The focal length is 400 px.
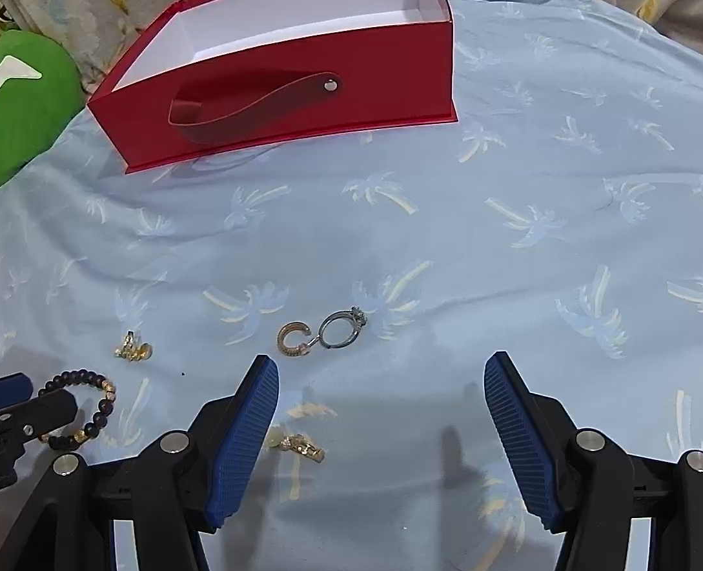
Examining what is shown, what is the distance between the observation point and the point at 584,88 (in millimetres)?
319

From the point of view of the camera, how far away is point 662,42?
32.0cm

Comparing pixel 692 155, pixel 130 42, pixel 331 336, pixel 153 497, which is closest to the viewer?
pixel 153 497

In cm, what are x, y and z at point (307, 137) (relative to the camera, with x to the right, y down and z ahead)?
(-3.8, -12.5, 32.2)

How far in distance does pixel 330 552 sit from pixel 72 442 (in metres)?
0.152

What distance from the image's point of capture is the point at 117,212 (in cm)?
30.4

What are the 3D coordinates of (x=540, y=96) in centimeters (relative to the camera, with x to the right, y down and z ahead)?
(17.7, -17.8, 31.8)

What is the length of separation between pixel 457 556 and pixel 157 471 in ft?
0.369

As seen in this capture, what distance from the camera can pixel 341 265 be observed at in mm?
222

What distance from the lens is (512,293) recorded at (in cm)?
19.1

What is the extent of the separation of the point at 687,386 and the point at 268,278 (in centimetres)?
23.0

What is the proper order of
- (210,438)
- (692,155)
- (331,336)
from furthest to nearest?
(692,155)
(331,336)
(210,438)

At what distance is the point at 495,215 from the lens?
0.752 feet

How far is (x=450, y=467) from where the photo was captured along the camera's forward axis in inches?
5.66

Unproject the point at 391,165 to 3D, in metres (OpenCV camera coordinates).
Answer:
(0.028, -0.086, 0.276)

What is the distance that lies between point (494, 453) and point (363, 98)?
0.267m

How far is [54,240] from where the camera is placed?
0.303 meters

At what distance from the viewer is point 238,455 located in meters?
0.085

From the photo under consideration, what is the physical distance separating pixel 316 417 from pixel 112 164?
14.98 inches

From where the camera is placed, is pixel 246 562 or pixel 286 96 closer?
pixel 246 562

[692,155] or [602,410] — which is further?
[692,155]

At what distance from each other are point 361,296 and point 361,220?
0.059 m
